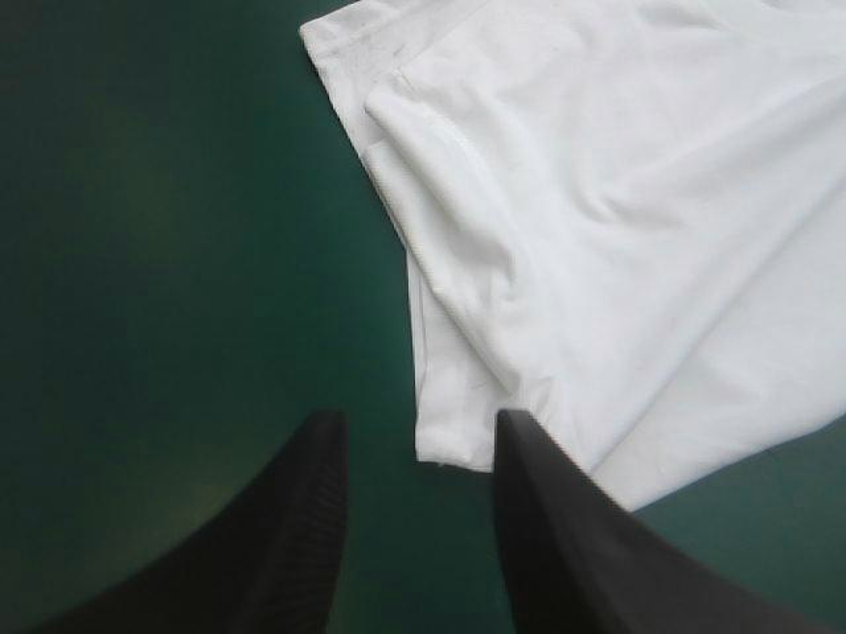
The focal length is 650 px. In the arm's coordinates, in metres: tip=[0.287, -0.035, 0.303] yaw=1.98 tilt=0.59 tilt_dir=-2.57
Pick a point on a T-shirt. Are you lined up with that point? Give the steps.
T-shirt: pixel (635, 225)
Spot straight below the gripper: (467, 439)
Error right in the picture: about 0.091 m
Error up in the picture: about 0.107 m
Picture right, in the arm's axes = (cos(yaw), sin(yaw)) = (cos(1.98), sin(1.98)) = (-0.398, 0.917)
Picture up, in the arm's axes = (-sin(yaw), cos(yaw)) = (-0.917, -0.398)
Move = error right * picture right + error up * picture up = 0.091 * (-0.398, 0.917) + 0.107 * (-0.917, -0.398) = (-0.134, 0.041) m
New position = tip + move = (0.287, -0.035) + (-0.134, 0.041) = (0.153, 0.006) m
Length of the move = sqrt((-0.134)^2 + 0.041^2) = 0.140 m
Lined up (within 0.02 m)? 0.140 >= 0.02, so no
